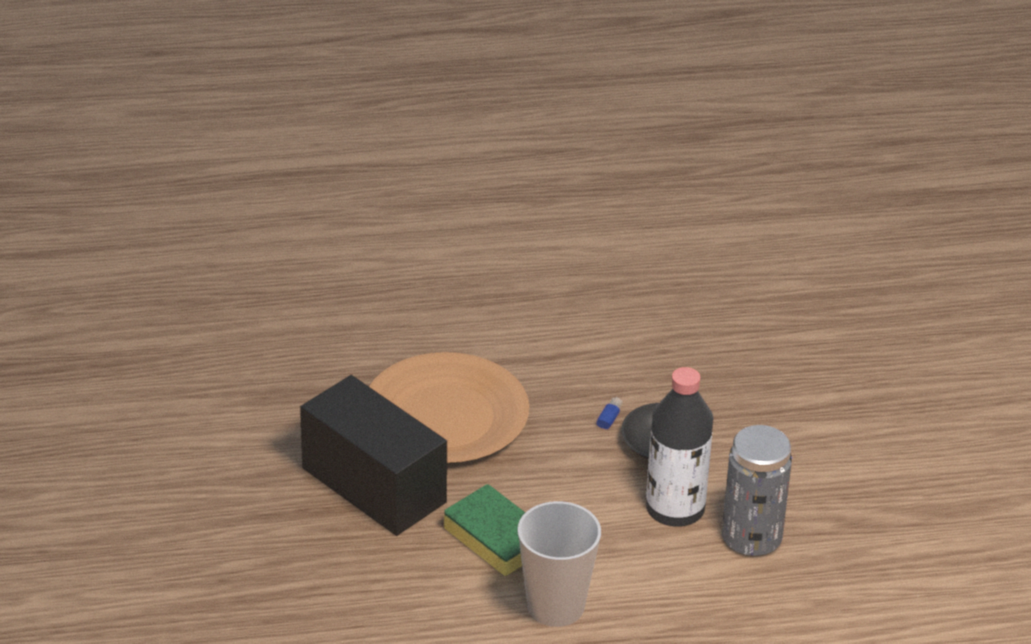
- depth reading for point (303, 407) (m): 3.00
- the jar near (756, 490) distance from the cup near (557, 560) (m): 0.25
- distance camera to the plate near (458, 400) (m): 3.15
- 3D distance between the sponge near (487, 527) and the plate near (458, 400) (m): 0.24
- farther from camera (point (542, 258) vs the cup near (557, 560)): point (542, 258)
